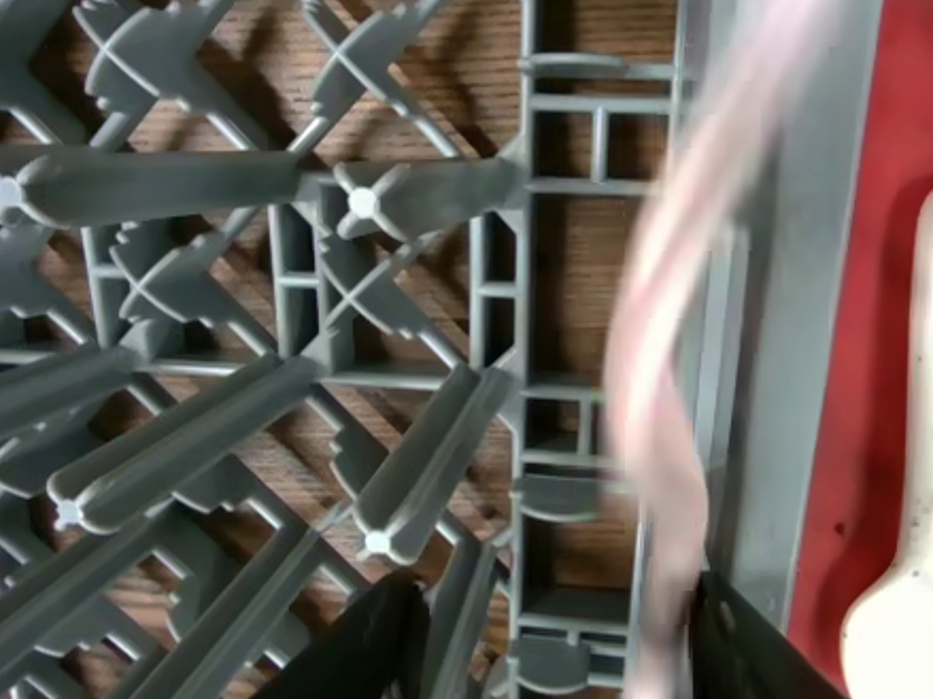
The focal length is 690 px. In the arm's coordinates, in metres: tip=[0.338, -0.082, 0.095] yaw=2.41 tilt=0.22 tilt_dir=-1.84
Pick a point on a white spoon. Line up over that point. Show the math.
White spoon: at (931, 404)
Spot straight below the gripper: (588, 405)
Gap right in the image: about 0.089 m
Gap up in the image: about 0.002 m
Image right, in the arm's axes = (cos(yaw), sin(yaw)) = (cos(2.41), sin(2.41)) = (-0.744, 0.668)
Image up, in the arm's axes = (-sin(yaw), cos(yaw)) = (-0.668, -0.744)
Move = gap right * image right + gap up * image up = 0.089 * (-0.744, 0.668) + 0.002 * (-0.668, -0.744) = (-0.068, 0.058) m
Target = tip + move = (0.338, -0.082) + (-0.068, 0.058) = (0.270, -0.024) m
Length of the move = sqrt((-0.068)^2 + 0.058^2) = 0.089 m
Lined up already (within 0.02 m)? 0.089 >= 0.02, so no
